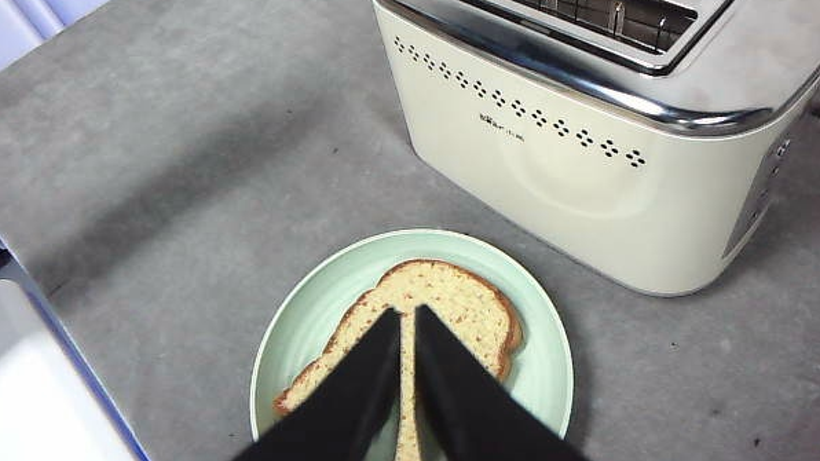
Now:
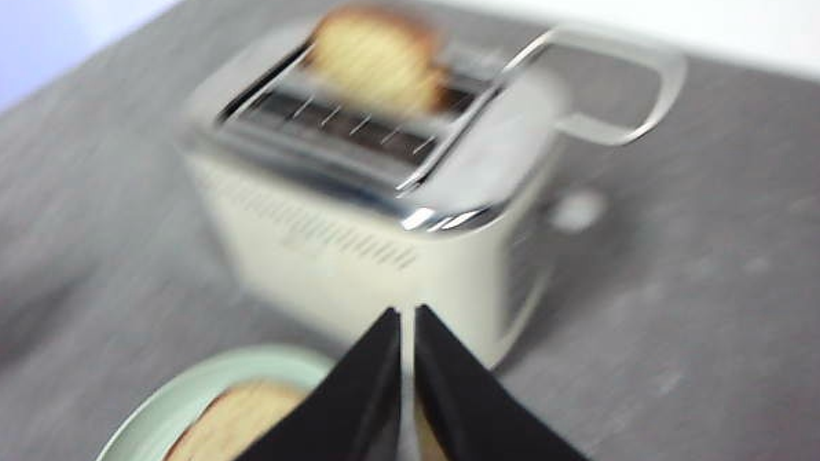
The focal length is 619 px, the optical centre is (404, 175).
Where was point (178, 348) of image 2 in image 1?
[350, 212]
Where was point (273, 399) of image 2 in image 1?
[453, 277]
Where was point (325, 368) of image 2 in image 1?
[501, 253]
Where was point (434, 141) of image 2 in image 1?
[686, 15]
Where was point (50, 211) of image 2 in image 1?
[226, 61]
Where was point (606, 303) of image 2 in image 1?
out of view
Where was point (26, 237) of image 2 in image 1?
[205, 85]
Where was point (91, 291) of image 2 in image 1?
[267, 145]
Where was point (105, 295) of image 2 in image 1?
[280, 150]
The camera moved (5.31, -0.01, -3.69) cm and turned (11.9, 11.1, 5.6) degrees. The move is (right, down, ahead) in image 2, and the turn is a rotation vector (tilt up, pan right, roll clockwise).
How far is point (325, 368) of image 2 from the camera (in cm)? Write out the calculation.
Match in image 1: (501, 253)
Lens distortion: small
With the camera's turn undone = (501, 253) rotated by (-11.9, -11.1, -5.6) degrees = (396, 383)
Shift in x = 396 − 325 = 71 px
Pixels from centre = 396 − 404 = -8 px
Depth = (focal length × move right − pixels from centre × move ahead) / shift = (619 × 5.31 − (-8) × (-3.69)) / 71 = (3286.89 − 29.52) / 71 = 3257.37 / 71 = 45.9 cm
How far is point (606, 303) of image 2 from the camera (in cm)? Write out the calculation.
Match in image 1: out of view, so can't triangulate
Depth ≈ 49.5 cm
